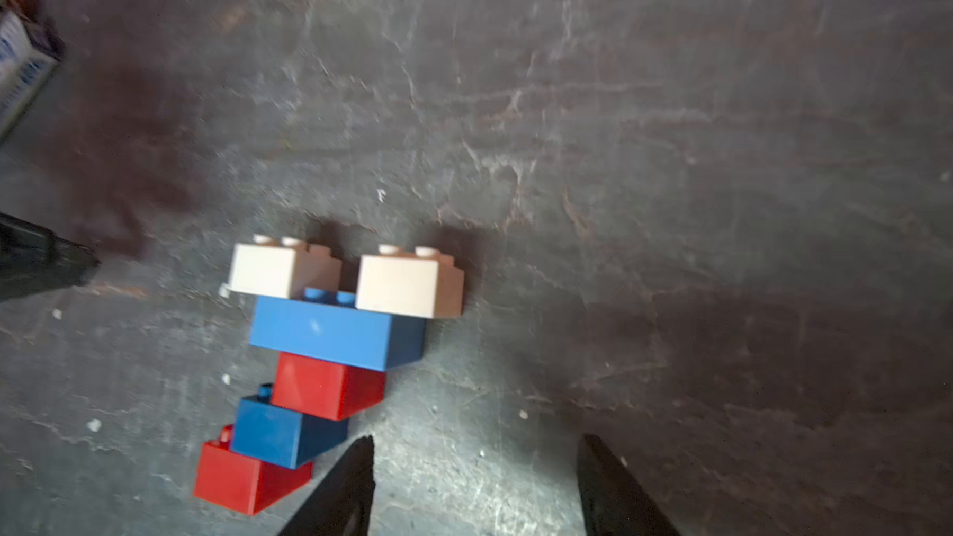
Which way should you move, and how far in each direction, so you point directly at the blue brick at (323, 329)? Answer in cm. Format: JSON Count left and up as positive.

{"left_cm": 5.8, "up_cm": 0.3}

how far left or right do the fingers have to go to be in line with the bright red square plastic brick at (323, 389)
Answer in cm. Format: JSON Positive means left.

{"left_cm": 5.6}

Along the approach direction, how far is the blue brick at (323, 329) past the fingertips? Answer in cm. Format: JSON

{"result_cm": 4.9}

